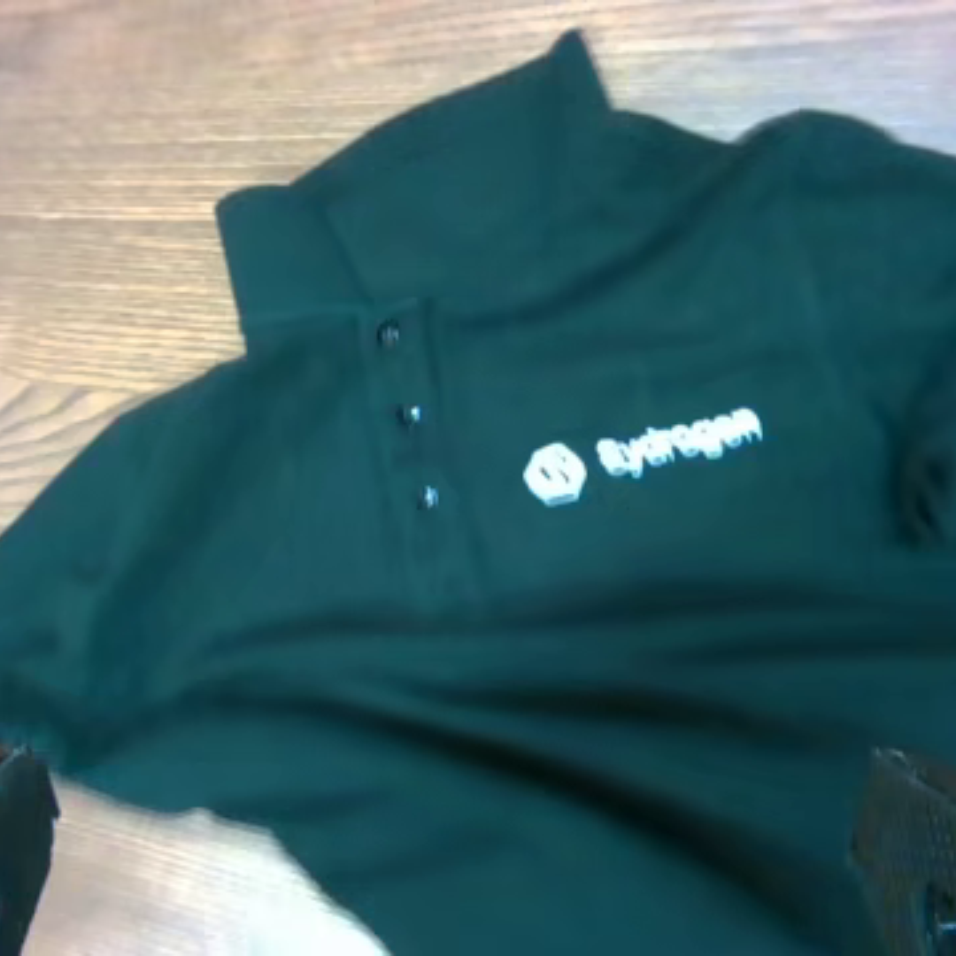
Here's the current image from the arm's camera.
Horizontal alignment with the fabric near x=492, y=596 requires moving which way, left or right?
right
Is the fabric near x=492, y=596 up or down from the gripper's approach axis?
down
